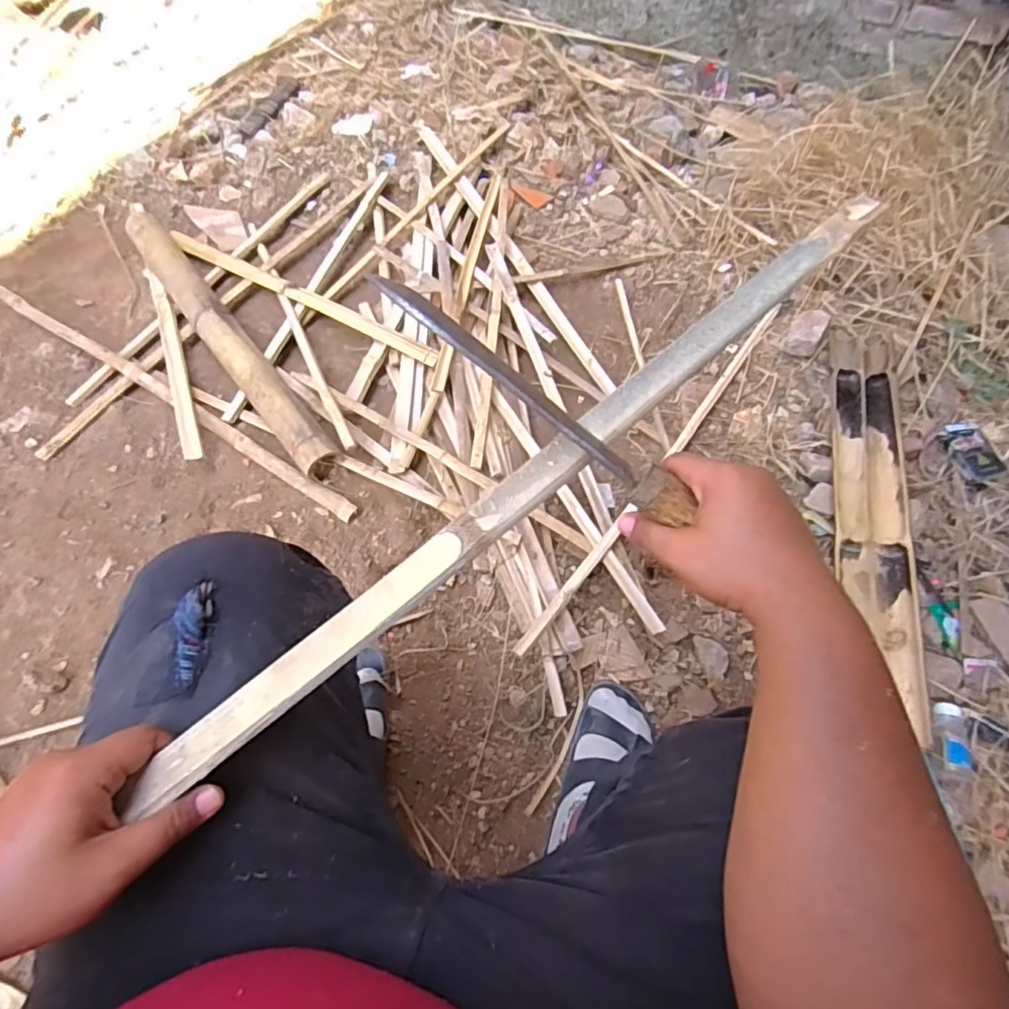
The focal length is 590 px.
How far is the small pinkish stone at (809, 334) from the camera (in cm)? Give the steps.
Opposite edges: (818, 309), (792, 356)
True size ≈ 10.1 cm
Apparent size = √((818 - 792)² + (356 - 309)²) = 54 px
Depth = focal length · true size / apparent size = 590 · 10.1 / 54 = 110.4 cm
